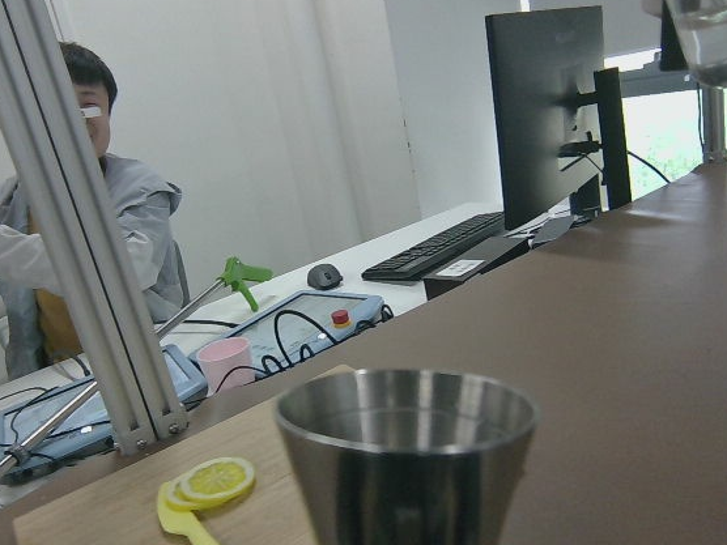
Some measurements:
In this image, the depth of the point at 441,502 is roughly 12.2 cm.
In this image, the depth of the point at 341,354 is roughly 69.9 cm.
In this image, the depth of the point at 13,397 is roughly 108.6 cm.
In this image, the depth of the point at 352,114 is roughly 262.6 cm.
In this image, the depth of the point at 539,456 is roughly 45.3 cm.
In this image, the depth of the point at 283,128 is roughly 274.0 cm.
